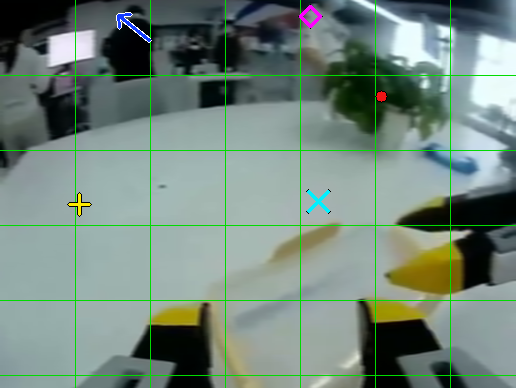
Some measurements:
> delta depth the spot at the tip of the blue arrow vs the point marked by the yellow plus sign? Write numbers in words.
two hundred eight centimetres
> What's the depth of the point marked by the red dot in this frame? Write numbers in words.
fifty-one centimetres
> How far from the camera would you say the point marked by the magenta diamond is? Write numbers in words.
one hundred eight centimetres
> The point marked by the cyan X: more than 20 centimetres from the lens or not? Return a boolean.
true
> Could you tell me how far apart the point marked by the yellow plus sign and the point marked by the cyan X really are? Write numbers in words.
forty-one centimetres
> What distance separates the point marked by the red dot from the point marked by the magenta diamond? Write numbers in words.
ninety-five centimetres
